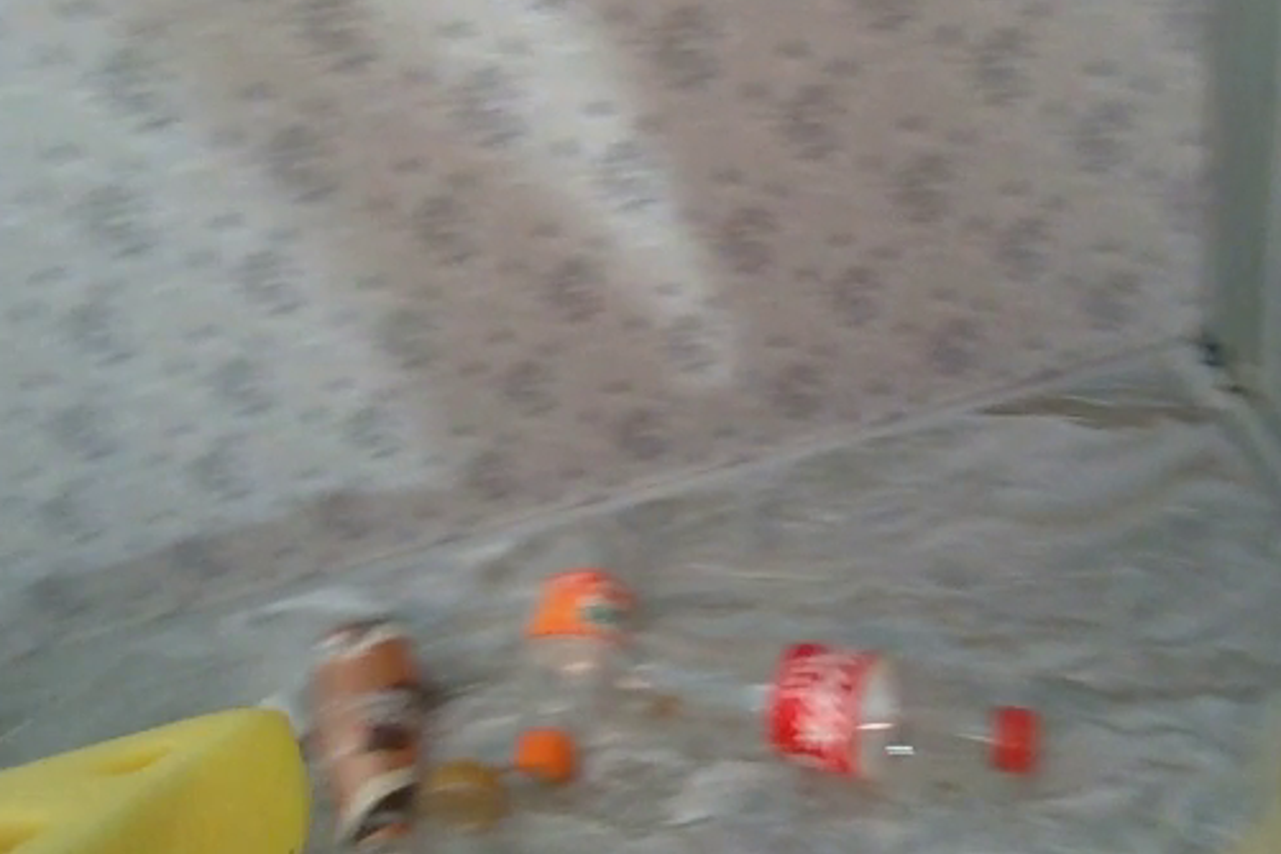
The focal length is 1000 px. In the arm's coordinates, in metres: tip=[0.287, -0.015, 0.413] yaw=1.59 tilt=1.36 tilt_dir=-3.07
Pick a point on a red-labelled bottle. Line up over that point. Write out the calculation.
Red-labelled bottle: pixel (832, 709)
Where the gripper would land: below the picture
Error right in the picture: about -0.065 m
Error up in the picture: about 0.230 m
Picture right, in the arm's axes = (cos(yaw), sin(yaw)) = (cos(1.59), sin(1.59)) = (-0.019, 1.000)
Picture up, in the arm's axes = (-sin(yaw), cos(yaw)) = (-1.000, -0.019)
Move = error right * picture right + error up * picture up = -0.065 * (-0.019, 1.000) + 0.230 * (-1.000, -0.019) = (-0.229, -0.069) m
Goal = tip + move = (0.287, -0.015) + (-0.229, -0.069) = (0.058, -0.084) m
Length of the move = sqrt((-0.229)^2 + (-0.069)^2) = 0.239 m
Lined up before moving (within 0.02 m)? 0.239 >= 0.02, so no
